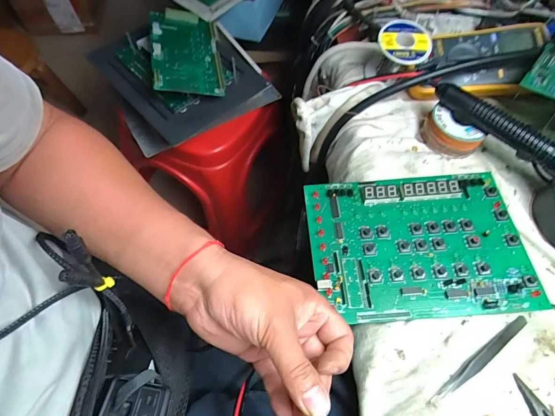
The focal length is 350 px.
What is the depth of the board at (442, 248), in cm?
37.0
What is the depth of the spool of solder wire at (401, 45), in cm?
44.0
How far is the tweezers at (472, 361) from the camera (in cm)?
31.8
